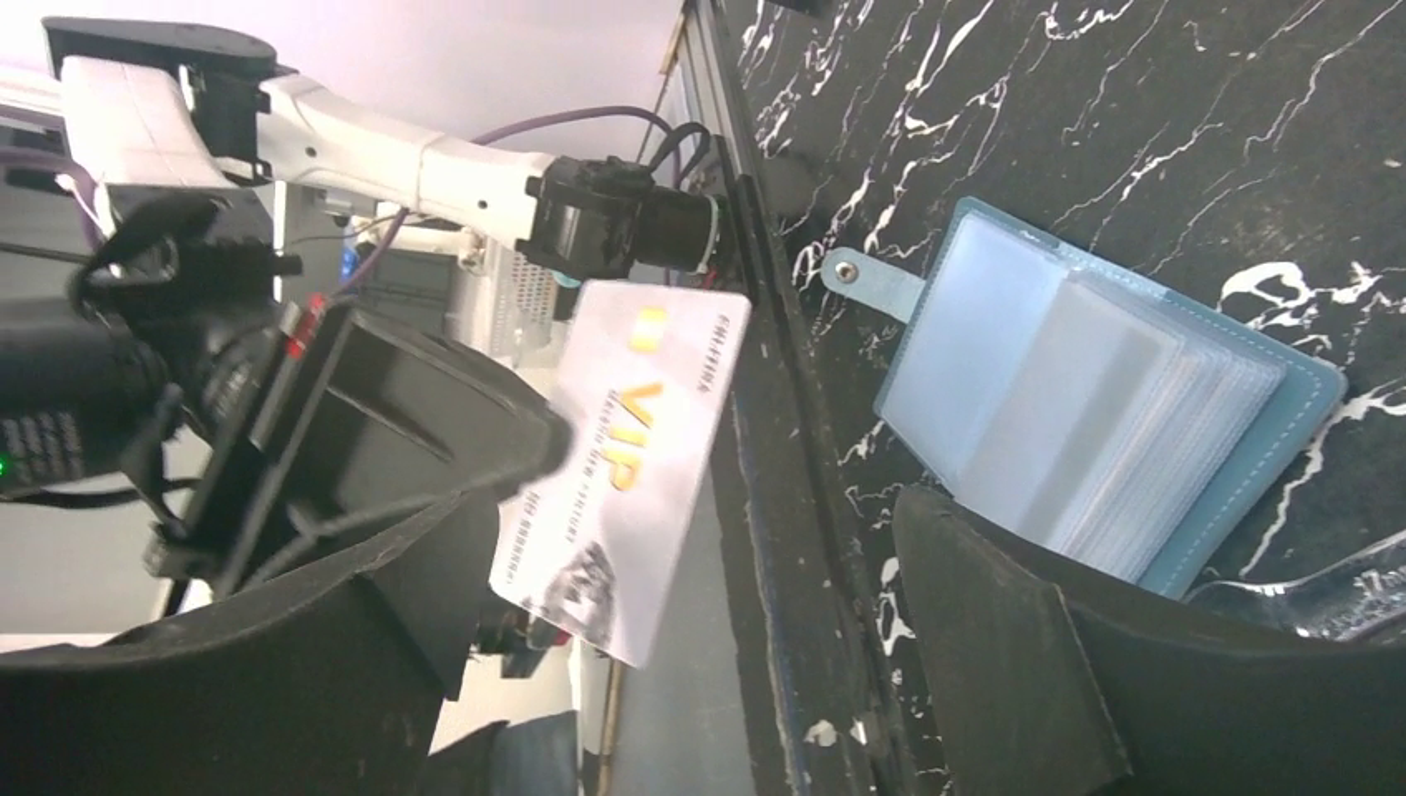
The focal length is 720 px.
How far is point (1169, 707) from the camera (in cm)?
6.1
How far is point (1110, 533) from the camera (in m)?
0.207
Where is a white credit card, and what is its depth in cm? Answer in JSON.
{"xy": [592, 538], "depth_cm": 16.8}
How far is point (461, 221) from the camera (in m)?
0.510
